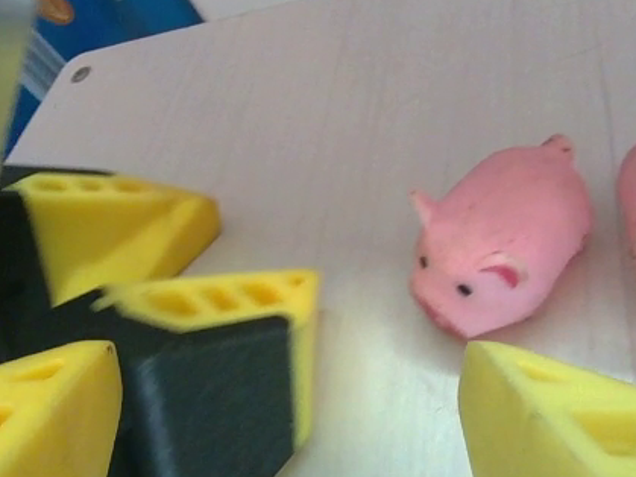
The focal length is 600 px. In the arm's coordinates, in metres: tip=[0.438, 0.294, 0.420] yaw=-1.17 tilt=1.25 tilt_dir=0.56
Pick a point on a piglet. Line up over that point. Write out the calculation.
Piglet: at (509, 227)
Going straight down, the gripper lands at: (395, 468)
Error right in the image: about 0.038 m
Error up in the image: about 0.037 m
Image right, in the arm's axes = (cos(yaw), sin(yaw)) = (cos(-1.17), sin(-1.17)) = (0.390, -0.921)
Image up, in the arm's axes = (-sin(yaw), cos(yaw)) = (0.921, 0.390)
Move = error right * image right + error up * image up = 0.038 * (0.390, -0.921) + 0.037 * (0.921, 0.390) = (0.049, -0.021) m
Goal = tip + move = (0.438, 0.294) + (0.049, -0.021) = (0.487, 0.273) m
Distance to move = sqrt(0.049^2 + (-0.021)^2) = 0.053 m
Lined up already (within 0.02 m)? 0.053 >= 0.02, so no
